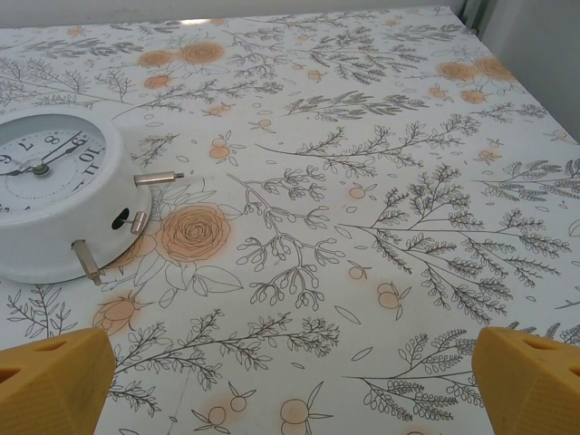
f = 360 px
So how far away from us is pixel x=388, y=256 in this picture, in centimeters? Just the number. 19
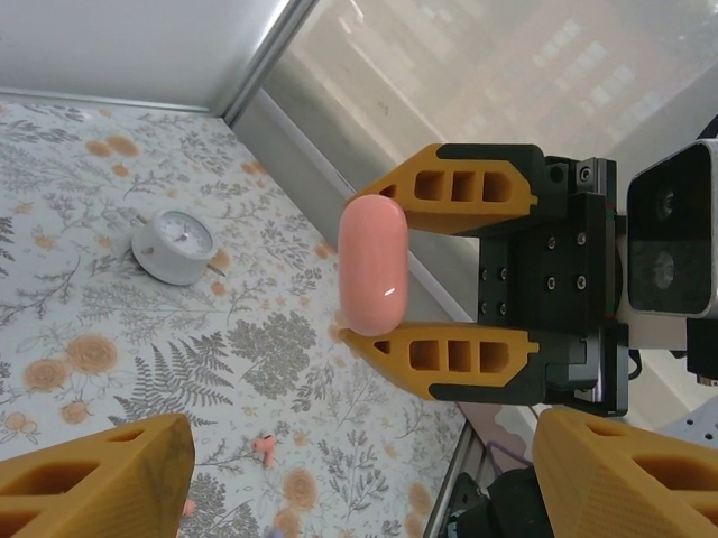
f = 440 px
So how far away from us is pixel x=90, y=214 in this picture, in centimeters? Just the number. 49
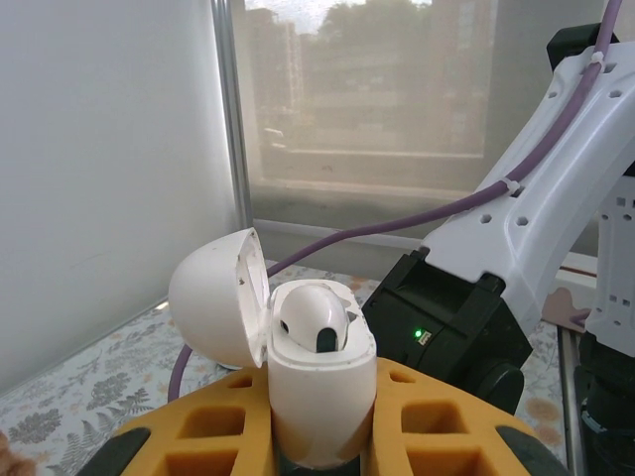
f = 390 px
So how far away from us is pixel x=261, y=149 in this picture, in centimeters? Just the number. 100
